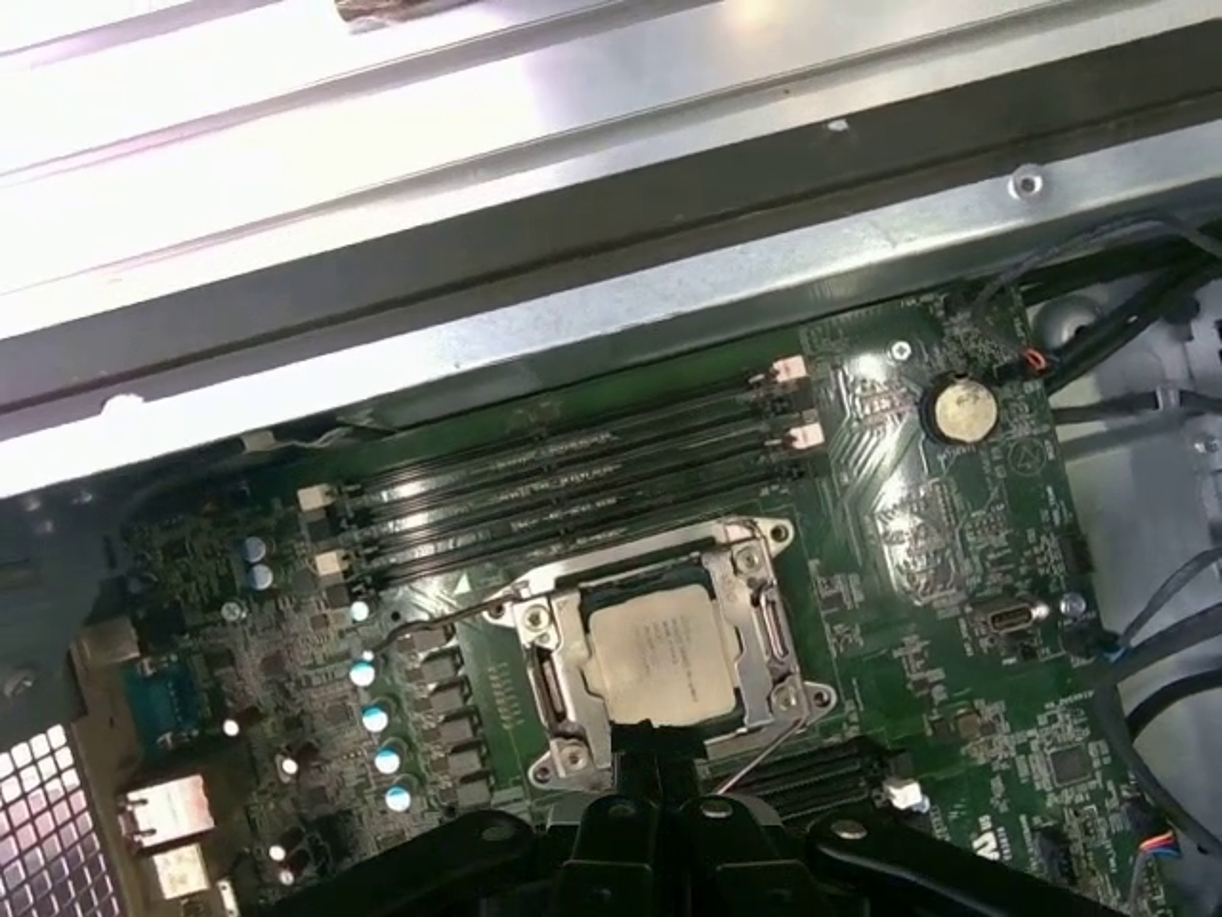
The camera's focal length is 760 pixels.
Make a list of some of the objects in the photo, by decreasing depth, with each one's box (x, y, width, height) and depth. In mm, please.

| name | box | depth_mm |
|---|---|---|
| black cable | [1052, 392, 107, 34] | 261 |
| black cable | [1043, 258, 179, 136] | 253 |
| black cable | [1127, 669, 95, 72] | 253 |
| green motherboard | [124, 292, 1014, 615] | 246 |
| black RAM slot | [365, 430, 401, 128] | 244 |
| black RAM slot | [369, 466, 414, 122] | 244 |
| blue silver capacitor | [384, 783, 28, 31] | 241 |
| metal CPU socket | [487, 518, 347, 271] | 239 |
| blue silver capacitor | [374, 739, 33, 37] | 238 |
| blue silver capacitor | [349, 659, 27, 29] | 238 |
| blue silver capacitor | [361, 701, 30, 35] | 237 |
| blue silver capacitor | [246, 564, 29, 28] | 237 |
| blue silver capacitor | [239, 535, 30, 29] | 237 |
| black cable | [970, 214, 252, 95] | 236 |
| black cable | [1094, 604, 128, 254] | 204 |

